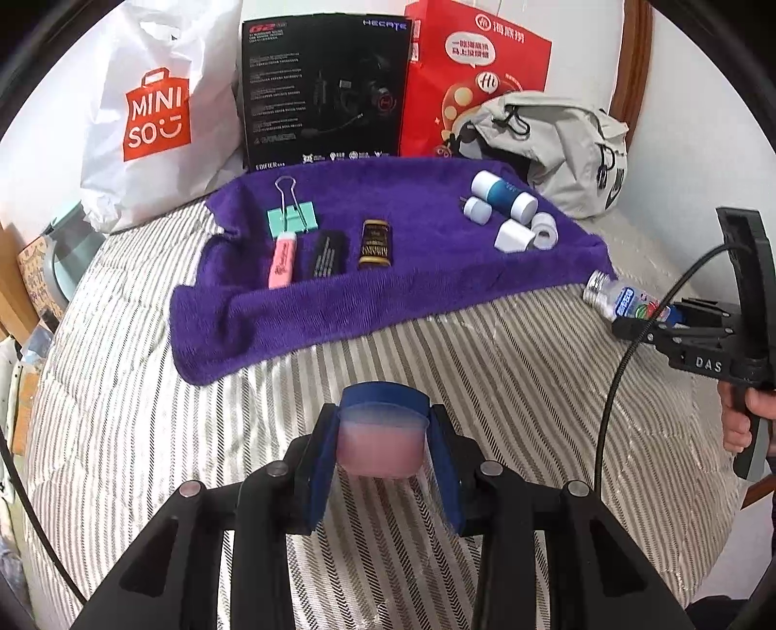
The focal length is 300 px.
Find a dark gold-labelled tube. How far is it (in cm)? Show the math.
Pixel: (376, 244)
Edge pixels: (361, 244), (391, 244)
Apparent size = 391 - 361 = 30 px
True size ≈ 2.3 cm
Depth = focal length · true size / apparent size = 300 · 2.3 / 30 = 23.0 cm
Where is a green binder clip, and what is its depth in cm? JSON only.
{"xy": [292, 218], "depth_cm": 23.9}
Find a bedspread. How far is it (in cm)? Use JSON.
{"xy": [485, 369], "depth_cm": 17.6}
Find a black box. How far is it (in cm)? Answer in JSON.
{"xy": [325, 87], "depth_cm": 27.0}
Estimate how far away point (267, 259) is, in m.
0.220
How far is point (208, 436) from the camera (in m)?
0.135
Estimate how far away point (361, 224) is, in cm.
26.1
